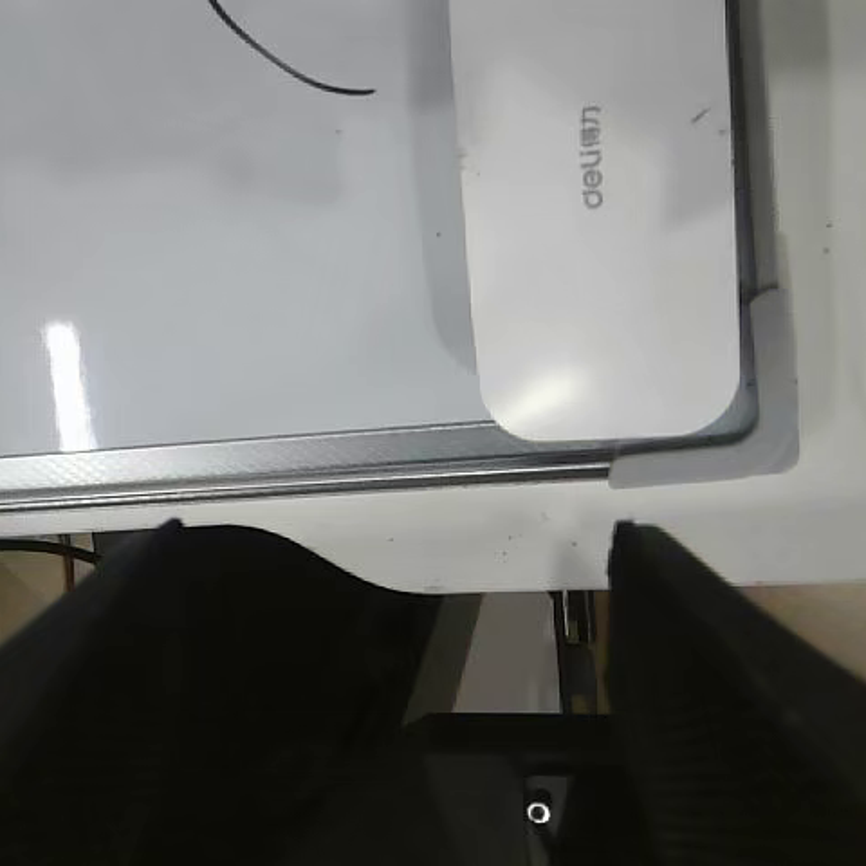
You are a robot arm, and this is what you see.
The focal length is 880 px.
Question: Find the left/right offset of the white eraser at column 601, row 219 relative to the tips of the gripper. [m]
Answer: right: 0.051

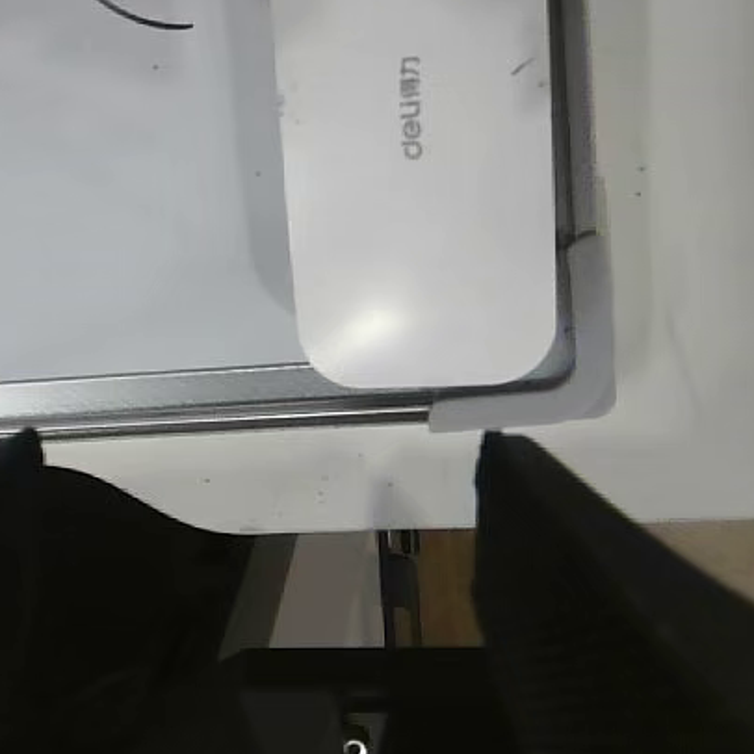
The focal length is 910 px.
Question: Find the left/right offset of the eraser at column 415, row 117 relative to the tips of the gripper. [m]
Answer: right: 0.039

